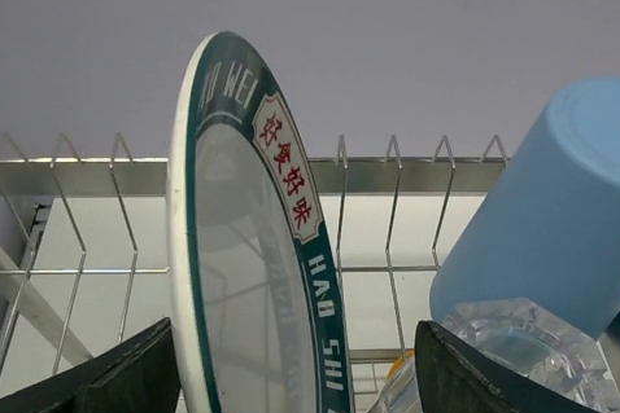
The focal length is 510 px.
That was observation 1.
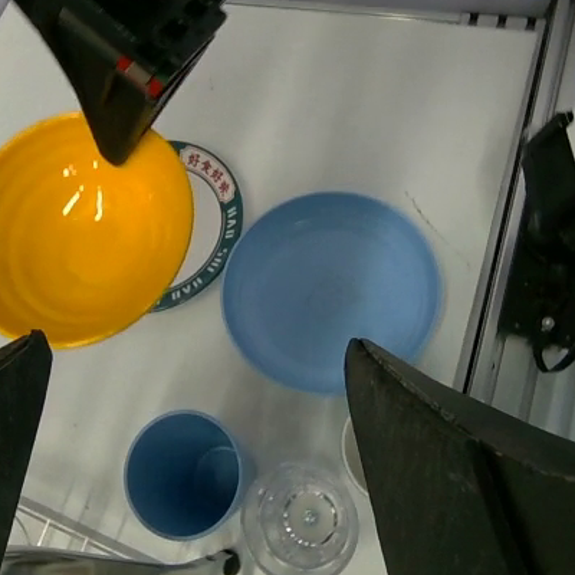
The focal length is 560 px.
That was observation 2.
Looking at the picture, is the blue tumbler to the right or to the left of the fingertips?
Left
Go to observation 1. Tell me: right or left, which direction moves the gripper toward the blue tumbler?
Right
